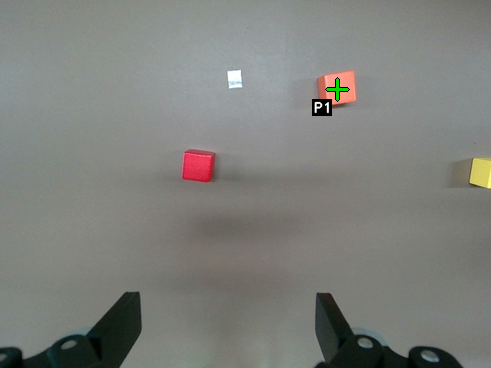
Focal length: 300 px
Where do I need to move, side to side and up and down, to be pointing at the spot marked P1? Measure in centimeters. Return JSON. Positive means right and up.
{"right_cm": 15.8, "up_cm": 19.5}
